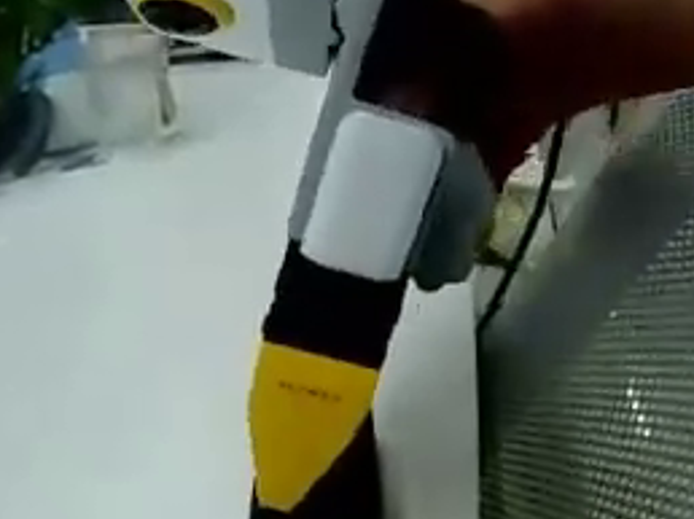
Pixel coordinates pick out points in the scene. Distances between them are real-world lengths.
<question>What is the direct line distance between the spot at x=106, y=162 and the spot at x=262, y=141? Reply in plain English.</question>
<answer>Best guess: 159 millimetres.</answer>
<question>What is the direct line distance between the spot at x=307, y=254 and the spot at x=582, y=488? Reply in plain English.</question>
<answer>Best guess: 108 millimetres.</answer>
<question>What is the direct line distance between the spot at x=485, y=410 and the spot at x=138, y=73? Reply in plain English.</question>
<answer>Best guess: 526 millimetres.</answer>
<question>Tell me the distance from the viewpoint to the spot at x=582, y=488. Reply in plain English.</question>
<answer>Around 148 millimetres.</answer>
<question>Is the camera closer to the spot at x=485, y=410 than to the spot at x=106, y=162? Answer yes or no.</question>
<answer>Yes</answer>
